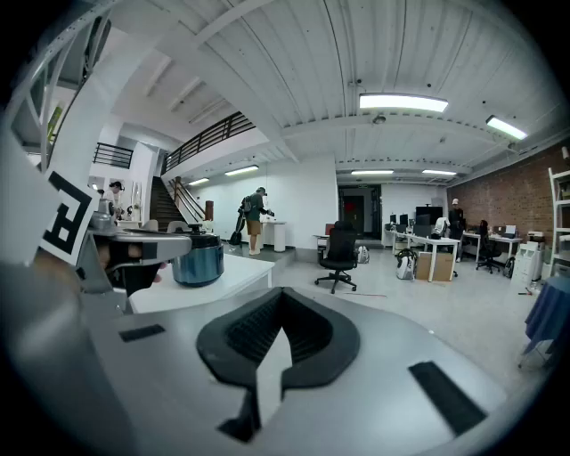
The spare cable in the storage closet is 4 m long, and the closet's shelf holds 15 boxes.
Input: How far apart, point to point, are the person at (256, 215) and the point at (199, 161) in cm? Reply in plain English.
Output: Somewhere around 250 centimeters.
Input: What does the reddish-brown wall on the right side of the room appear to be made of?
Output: It appears to be made of brick.
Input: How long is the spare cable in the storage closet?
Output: 4 m
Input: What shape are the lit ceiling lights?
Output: Long rectangles
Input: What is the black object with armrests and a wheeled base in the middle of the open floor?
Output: It is an office chair.
